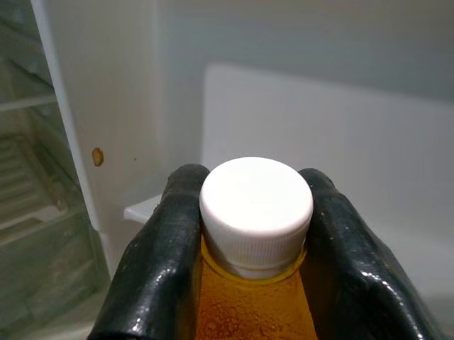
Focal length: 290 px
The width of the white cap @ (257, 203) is 0.026 m.
